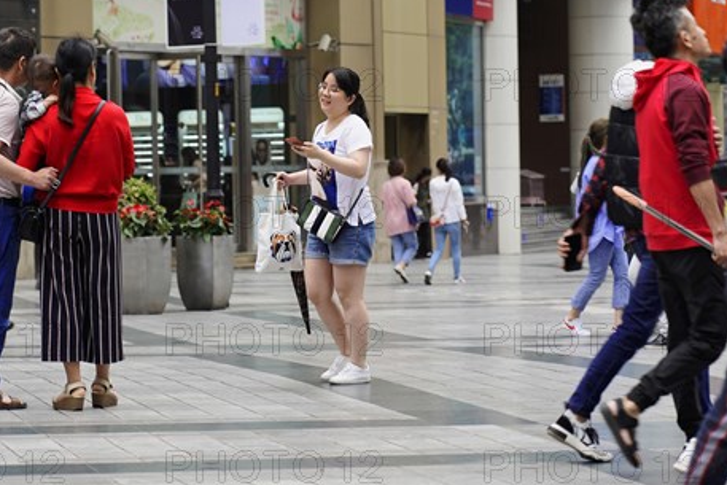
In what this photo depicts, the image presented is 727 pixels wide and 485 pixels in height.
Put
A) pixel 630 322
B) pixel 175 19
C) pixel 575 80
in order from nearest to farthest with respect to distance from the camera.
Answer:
pixel 630 322 → pixel 175 19 → pixel 575 80

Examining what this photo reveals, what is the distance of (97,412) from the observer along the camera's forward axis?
9.69 m

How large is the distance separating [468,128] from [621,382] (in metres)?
24.1

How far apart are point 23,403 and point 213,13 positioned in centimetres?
971

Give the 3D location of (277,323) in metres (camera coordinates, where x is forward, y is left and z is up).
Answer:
(16.25, 0.74, -0.70)

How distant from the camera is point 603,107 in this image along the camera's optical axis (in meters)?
44.4

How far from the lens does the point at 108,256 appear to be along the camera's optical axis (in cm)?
957

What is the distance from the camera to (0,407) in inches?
384

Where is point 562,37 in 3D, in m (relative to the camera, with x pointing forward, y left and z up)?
(43.27, -4.56, 4.71)

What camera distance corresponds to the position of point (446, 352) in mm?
13332

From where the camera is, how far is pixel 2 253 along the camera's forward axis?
9640 millimetres

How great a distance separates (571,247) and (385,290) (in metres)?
14.9

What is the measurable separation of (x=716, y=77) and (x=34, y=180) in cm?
5056

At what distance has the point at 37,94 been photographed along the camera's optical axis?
9603mm

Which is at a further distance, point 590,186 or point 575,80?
point 575,80

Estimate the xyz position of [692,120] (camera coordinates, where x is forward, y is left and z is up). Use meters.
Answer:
(6.87, -1.20, 0.45)

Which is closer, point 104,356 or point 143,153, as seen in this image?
point 104,356

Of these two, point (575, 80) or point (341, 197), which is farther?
point (575, 80)

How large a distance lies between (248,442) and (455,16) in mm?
25980

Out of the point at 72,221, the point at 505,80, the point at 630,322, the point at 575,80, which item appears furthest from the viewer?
the point at 575,80

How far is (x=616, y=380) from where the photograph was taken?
11.2 m

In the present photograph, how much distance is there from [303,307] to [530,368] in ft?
5.10

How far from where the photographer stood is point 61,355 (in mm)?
9527
